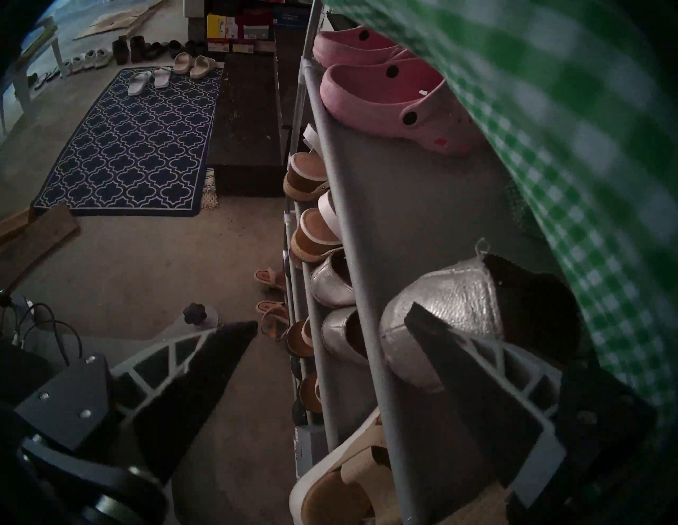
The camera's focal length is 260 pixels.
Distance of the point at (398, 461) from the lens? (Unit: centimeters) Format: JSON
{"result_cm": 13.0}
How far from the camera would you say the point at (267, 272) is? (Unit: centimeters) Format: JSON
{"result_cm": 86.0}
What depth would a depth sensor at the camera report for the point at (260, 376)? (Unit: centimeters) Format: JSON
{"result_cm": 75.0}
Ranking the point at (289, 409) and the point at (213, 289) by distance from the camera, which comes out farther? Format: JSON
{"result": "point at (213, 289)"}
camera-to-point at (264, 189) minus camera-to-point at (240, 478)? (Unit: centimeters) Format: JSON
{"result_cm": 44.6}
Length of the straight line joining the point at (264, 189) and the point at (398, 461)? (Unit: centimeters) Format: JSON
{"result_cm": 105.1}
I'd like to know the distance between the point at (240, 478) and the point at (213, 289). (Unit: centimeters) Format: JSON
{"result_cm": 57.2}
